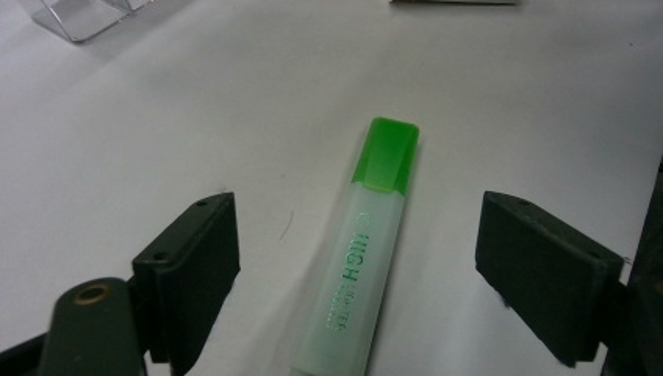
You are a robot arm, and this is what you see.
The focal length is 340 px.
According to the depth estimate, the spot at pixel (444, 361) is twelve centimetres from the camera.
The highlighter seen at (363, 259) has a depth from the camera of twelve centimetres.
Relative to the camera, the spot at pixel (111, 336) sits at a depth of five centimetres.
